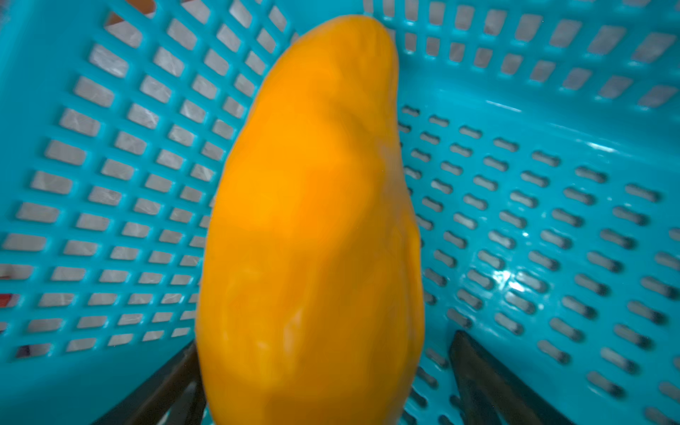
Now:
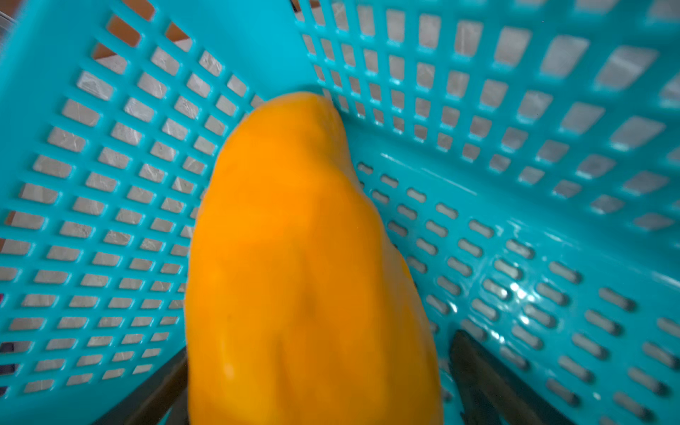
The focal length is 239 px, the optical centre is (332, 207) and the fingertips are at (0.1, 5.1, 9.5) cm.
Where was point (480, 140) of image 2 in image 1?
[560, 51]
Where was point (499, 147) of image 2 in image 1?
[583, 57]
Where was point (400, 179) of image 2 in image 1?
[448, 120]
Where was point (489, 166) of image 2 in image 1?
[559, 89]
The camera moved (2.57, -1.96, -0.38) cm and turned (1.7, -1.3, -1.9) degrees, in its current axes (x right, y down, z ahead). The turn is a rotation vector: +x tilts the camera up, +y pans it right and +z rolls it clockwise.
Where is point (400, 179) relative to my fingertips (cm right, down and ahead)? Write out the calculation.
Same point in image 1: (448, 120)
Lens distortion: small
With the camera's turn undone = (448, 120) rotated by (-1.7, 1.3, 1.9) degrees = (456, 131)
Parallax in x = 456 - 400 = 56 px
Pixels from centre = 456 - 332 = 124 px
Depth = (focal length · move right - pixels from centre · move ahead) / parallax = (239 · 2.57 - 124 · (-0.38)) / 56 = (614.23 - (-47.12)) / 56 = 661.35 / 56 = 11.8 cm
Right of the camera = (x - centre x) · depth / focal length = (400 - 332) · 11.8 / 239 = 3.4 cm
Down from the camera = (y - centre y) · depth / focal length = (179 - 207) · 11.8 / 239 = -1.4 cm
Offset = (right, down, depth) - fingertips = (3.4, -1.4, 11.8) - (0.1, 5.1, 9.5) = (3.3, -6.5, 2.3) cm
Between the fingers? no
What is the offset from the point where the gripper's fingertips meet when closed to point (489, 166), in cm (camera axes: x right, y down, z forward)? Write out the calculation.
Same point in image 1: (559, 89)
Lens distortion: small
With the camera's turn undone = (559, 89) rotated by (-1.7, 1.3, 1.9) degrees = (570, 103)
Parallax in x = 570 - 489 = 81 px
Pixels from centre = 570 - 332 = 238 px
Depth = (focal length · move right - pixels from centre · move ahead) / parallax = (239 · 2.57 - 238 · (-0.38)) / 81 = (614.23 - (-90.44)) / 81 = 704.67 / 81 = 8.7 cm
Right of the camera = (x - centre x) · depth / focal length = (489 - 332) · 8.7 / 239 = 5.7 cm
Down from the camera = (y - centre y) · depth / focal length = (166 - 207) · 8.7 / 239 = -1.5 cm
Offset = (right, down, depth) - fingertips = (5.7, -1.5, 8.7) - (0.1, 5.1, 9.5) = (5.6, -6.6, -0.8) cm
Between the fingers? no
